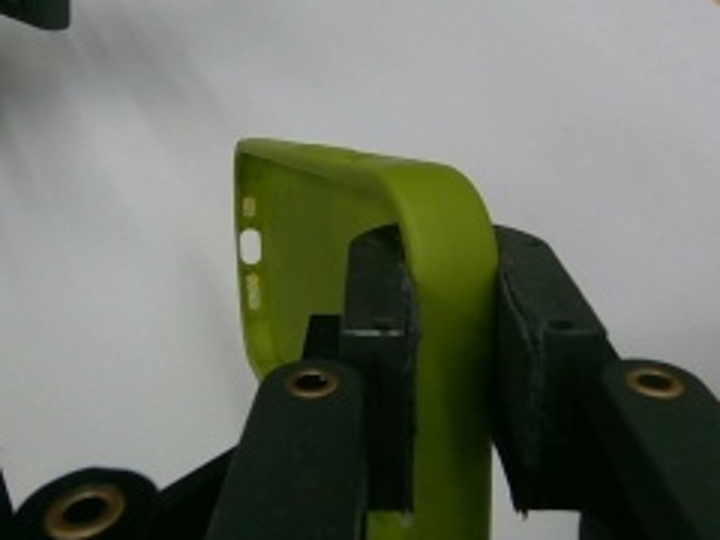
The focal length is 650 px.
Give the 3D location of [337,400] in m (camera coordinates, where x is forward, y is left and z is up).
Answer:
(0.068, 0.002, -0.013)

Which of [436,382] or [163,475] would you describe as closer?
[436,382]

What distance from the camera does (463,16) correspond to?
0.433m

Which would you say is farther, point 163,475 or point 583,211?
point 583,211

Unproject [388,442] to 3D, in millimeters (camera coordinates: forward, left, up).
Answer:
(76, -3, -20)

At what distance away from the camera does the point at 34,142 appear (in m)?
0.397

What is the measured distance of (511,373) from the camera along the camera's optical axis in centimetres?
8.2

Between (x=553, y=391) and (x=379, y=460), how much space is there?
2.1cm

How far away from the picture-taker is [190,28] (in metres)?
0.442

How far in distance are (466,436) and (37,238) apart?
333mm

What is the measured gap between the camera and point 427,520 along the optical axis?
0.093 metres

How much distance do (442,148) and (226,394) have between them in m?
0.182

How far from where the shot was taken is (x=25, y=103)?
414 mm

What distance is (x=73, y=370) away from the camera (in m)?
0.322

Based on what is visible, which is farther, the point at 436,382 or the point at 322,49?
the point at 322,49

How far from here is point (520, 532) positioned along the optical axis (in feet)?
0.894

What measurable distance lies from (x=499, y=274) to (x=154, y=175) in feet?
1.068

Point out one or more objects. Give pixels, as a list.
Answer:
- case (307, 253)
